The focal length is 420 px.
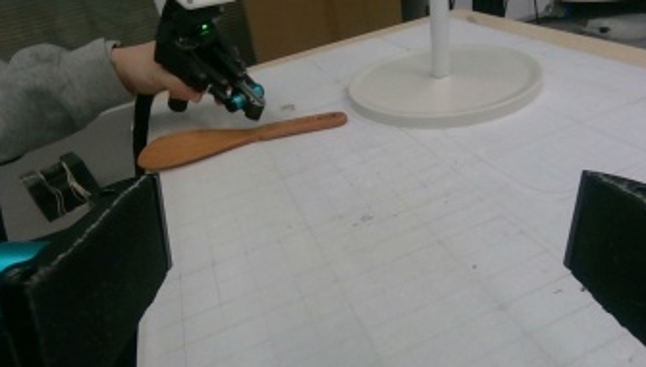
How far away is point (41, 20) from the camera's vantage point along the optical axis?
229.1 cm

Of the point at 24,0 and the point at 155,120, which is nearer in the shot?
the point at 155,120

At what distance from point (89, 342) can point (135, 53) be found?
0.465m

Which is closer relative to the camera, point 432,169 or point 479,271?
point 479,271

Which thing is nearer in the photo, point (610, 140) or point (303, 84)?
point (610, 140)

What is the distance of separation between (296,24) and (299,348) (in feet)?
6.025

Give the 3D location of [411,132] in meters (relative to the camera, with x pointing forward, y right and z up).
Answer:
(0.396, 0.084, 0.048)

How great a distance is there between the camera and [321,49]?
0.685 m

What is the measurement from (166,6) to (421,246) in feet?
1.115

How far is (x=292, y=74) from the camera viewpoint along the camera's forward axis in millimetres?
598

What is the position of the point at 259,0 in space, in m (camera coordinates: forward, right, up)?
(1.779, -0.274, 0.786)

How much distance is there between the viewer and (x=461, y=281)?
24.2cm

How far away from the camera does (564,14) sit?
2.488 m

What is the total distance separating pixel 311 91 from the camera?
532 millimetres

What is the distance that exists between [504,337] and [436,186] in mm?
133

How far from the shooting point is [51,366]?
0.178 feet

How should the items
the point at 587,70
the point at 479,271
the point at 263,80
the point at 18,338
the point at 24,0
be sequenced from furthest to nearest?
the point at 24,0 > the point at 263,80 > the point at 587,70 > the point at 479,271 > the point at 18,338

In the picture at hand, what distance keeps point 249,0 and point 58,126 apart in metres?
1.490

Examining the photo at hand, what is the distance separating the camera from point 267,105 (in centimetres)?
51.8

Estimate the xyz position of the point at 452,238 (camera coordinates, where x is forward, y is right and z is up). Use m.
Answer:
(0.271, 0.083, -0.035)

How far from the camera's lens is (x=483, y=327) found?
0.706 ft

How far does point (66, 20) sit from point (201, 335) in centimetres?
269.8

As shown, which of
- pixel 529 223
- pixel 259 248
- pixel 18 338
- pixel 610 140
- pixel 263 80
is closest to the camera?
pixel 18 338
